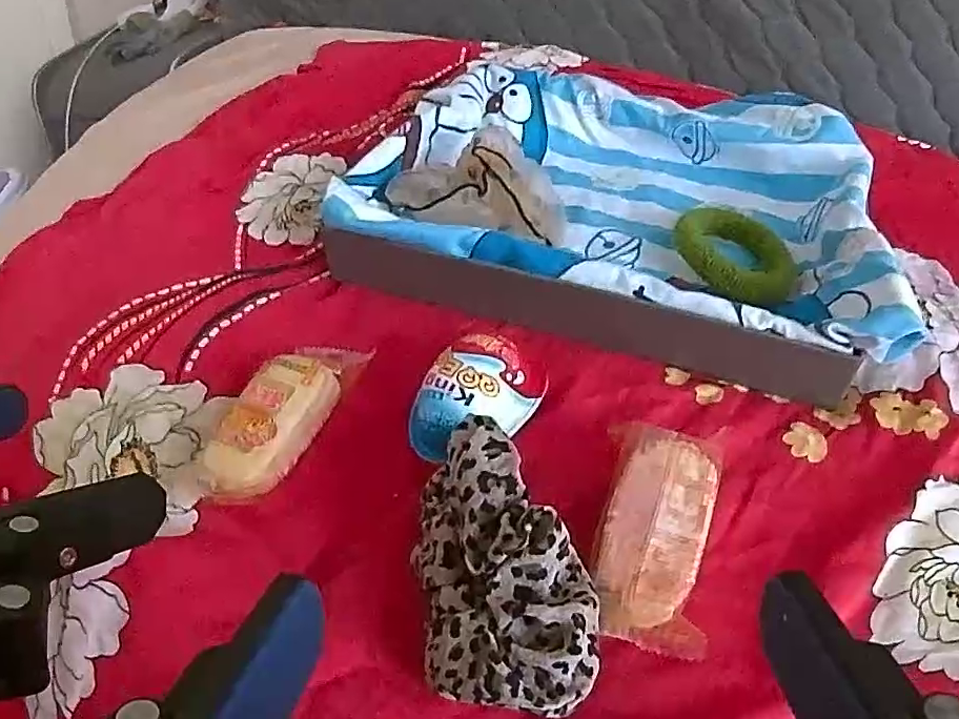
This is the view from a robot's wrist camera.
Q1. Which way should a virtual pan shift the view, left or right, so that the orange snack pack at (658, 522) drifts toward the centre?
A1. right

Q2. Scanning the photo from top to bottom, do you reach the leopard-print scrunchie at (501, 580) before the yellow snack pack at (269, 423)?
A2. no

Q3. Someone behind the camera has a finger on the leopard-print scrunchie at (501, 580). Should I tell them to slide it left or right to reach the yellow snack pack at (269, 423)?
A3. left

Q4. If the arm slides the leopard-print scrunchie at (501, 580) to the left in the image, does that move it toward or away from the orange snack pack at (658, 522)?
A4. away from

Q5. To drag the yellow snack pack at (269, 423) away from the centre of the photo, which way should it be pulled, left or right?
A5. left

